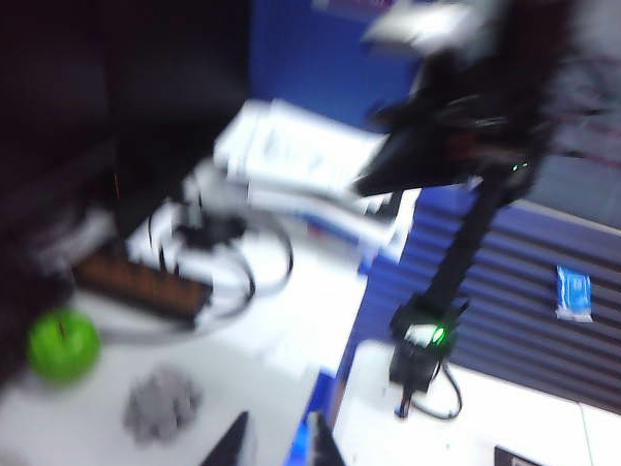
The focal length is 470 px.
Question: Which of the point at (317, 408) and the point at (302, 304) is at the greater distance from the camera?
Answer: The point at (302, 304).

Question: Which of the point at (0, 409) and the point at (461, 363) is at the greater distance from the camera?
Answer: The point at (461, 363).

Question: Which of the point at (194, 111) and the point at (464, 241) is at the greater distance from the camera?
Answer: The point at (194, 111).

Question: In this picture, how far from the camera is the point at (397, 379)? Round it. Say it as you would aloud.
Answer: Twenty-six inches.

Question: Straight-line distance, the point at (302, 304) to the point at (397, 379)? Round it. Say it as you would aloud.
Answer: Eight inches.

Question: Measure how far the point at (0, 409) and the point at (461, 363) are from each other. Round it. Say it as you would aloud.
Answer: Twenty-four inches.

